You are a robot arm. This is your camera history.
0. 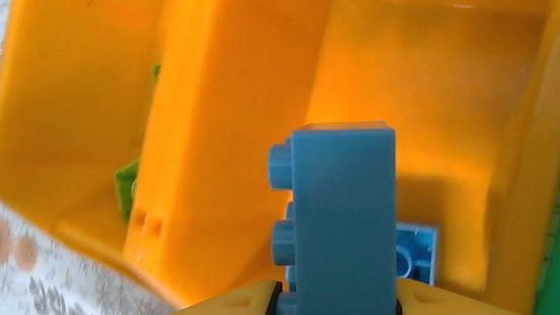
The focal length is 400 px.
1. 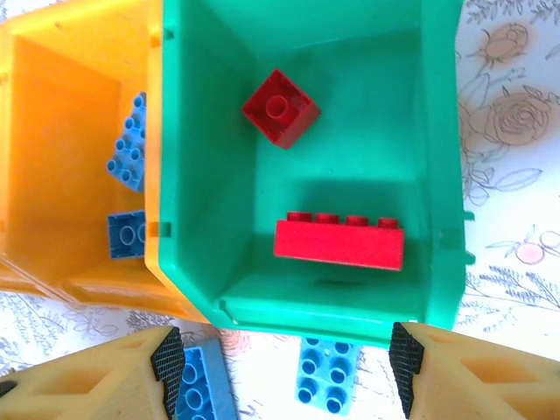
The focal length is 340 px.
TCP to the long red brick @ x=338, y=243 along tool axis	7.5 centimetres
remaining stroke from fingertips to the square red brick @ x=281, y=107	13.2 centimetres
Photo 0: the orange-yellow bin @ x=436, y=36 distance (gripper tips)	12.8 centimetres
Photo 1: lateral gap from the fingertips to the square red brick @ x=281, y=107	0.1 centimetres left
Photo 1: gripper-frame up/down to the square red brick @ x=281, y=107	4.2 centimetres up
